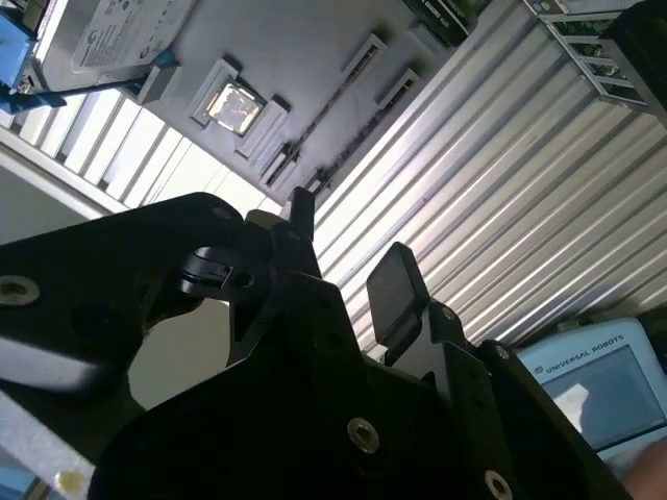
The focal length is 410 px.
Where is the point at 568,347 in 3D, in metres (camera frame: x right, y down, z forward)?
(0.235, 0.098, 0.408)

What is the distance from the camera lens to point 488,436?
7.7cm

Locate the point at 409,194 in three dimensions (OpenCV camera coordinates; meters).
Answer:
(0.069, -0.050, 0.374)

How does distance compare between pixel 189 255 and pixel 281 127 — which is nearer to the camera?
pixel 189 255

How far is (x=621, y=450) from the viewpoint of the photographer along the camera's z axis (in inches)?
19.50

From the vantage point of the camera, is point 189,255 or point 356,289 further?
point 356,289

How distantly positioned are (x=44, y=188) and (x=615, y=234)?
0.538 metres

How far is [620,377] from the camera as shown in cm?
43.2

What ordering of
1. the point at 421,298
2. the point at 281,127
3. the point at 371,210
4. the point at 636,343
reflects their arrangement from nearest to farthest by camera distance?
1. the point at 421,298
2. the point at 281,127
3. the point at 371,210
4. the point at 636,343

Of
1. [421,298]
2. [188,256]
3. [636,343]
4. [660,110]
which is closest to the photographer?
[188,256]

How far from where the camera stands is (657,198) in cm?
37.4

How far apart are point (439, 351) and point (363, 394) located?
0.033m

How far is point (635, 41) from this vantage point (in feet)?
0.633

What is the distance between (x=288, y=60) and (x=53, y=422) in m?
0.306

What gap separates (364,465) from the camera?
6.2 cm

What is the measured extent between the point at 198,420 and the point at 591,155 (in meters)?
0.397

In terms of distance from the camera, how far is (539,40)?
314mm

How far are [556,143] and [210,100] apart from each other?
0.291 meters

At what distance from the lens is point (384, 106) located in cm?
31.0

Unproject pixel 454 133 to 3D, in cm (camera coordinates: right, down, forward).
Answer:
(10.4, -9.8, 34.8)

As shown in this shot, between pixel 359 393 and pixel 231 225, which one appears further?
pixel 231 225

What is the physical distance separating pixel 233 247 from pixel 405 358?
0.057m

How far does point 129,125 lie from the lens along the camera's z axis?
348 millimetres
